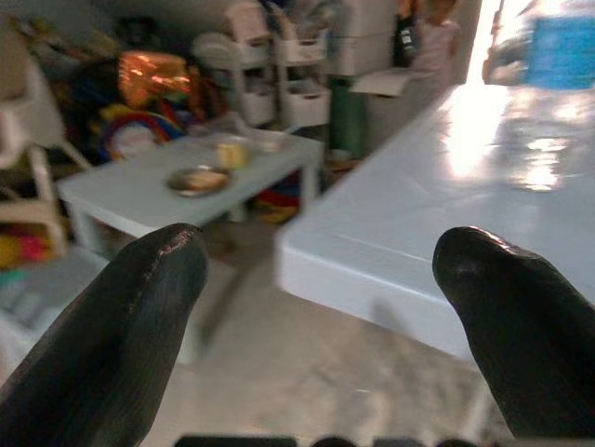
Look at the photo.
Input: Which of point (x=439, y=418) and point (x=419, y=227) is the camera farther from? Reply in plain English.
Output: Point (x=439, y=418) is the farther one.
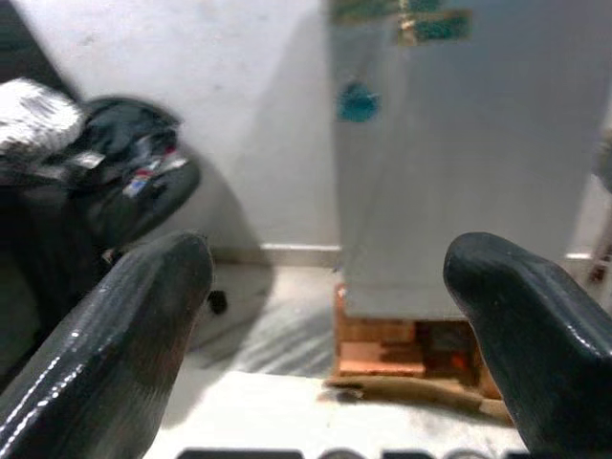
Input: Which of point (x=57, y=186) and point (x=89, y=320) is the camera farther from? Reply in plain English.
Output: Point (x=57, y=186) is the farther one.
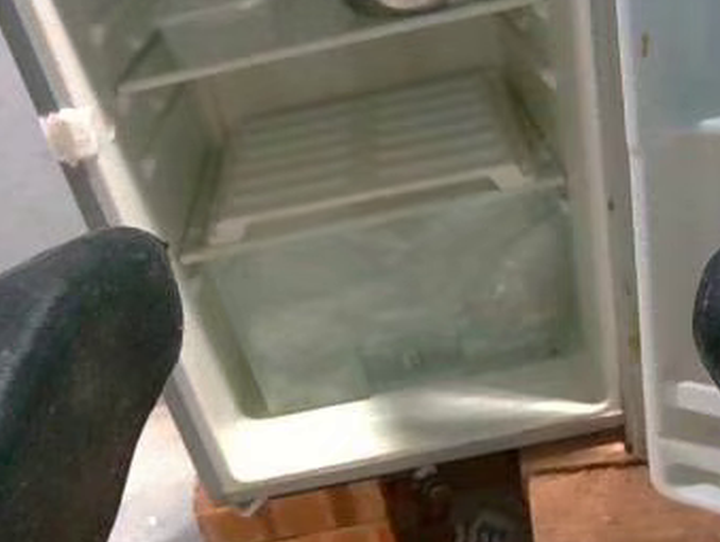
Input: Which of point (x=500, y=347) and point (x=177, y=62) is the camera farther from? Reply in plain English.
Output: Point (x=500, y=347) is the farther one.
